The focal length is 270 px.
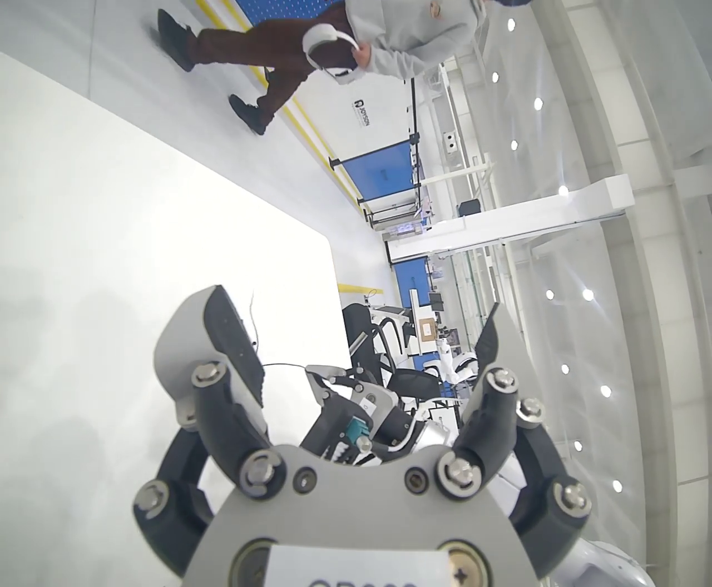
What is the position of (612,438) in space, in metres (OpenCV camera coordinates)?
(3.912, 2.285, 3.851)

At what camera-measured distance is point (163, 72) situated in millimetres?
1115

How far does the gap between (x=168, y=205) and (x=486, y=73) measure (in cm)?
667.2

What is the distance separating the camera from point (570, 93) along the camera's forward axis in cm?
363.5

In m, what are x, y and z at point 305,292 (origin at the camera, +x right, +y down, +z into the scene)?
(-0.128, -0.003, 0.601)

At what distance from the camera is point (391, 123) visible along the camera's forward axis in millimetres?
2908

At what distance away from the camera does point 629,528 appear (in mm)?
3516

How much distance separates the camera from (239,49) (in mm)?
1217

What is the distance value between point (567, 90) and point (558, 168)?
1.135 metres

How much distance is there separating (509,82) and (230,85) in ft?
16.601

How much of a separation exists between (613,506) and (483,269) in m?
4.675

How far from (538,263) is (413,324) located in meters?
3.989

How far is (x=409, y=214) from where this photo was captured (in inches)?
200.53

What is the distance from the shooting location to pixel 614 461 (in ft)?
12.544

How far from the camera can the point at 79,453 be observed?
175 mm

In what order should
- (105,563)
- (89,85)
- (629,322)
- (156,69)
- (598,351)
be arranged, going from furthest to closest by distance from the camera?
(598,351) → (629,322) → (156,69) → (89,85) → (105,563)

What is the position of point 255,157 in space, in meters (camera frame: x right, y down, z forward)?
(-0.727, -0.929, 1.771)

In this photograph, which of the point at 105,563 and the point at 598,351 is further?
the point at 598,351

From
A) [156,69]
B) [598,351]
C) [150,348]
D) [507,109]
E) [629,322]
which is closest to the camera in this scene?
[150,348]

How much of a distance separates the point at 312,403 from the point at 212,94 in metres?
1.771

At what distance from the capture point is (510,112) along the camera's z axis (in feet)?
15.248

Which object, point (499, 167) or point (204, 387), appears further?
point (499, 167)

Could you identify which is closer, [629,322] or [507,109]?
[629,322]
